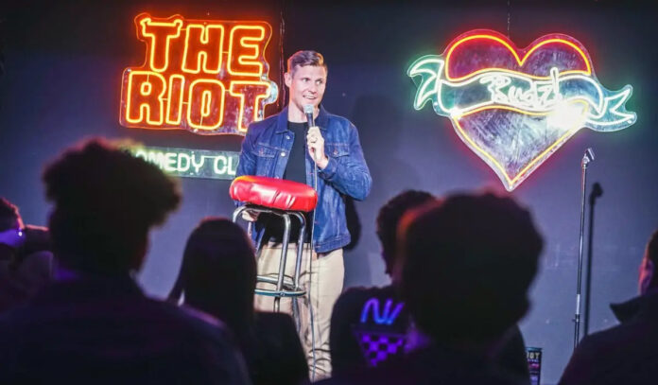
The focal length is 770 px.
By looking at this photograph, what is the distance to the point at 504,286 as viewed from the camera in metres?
1.31

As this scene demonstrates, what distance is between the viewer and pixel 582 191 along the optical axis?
5523 mm

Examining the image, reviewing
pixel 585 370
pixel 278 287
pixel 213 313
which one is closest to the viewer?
pixel 585 370

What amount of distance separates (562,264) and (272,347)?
380 cm

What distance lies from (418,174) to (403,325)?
3047mm

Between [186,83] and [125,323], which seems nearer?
[125,323]

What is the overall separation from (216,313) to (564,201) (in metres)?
3.86

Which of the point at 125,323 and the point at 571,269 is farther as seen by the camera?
the point at 571,269

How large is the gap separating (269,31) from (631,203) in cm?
293

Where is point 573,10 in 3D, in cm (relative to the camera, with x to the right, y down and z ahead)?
(179, -133, 561)

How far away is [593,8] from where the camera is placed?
560cm

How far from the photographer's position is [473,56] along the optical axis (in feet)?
18.4

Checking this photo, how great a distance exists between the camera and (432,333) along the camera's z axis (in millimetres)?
1321

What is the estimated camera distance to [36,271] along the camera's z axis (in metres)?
2.84

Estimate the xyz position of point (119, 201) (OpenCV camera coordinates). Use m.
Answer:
(-0.43, 0.02, 1.58)

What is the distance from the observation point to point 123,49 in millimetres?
5910

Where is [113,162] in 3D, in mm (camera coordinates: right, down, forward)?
(-453, -64, 1615)

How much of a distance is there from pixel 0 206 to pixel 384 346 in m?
1.64

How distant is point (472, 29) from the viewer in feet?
18.5

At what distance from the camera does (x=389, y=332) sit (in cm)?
269

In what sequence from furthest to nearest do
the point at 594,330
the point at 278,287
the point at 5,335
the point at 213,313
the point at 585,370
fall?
the point at 594,330 → the point at 278,287 → the point at 213,313 → the point at 585,370 → the point at 5,335

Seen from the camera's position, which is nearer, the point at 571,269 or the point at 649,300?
the point at 649,300

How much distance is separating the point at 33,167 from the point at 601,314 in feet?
14.6
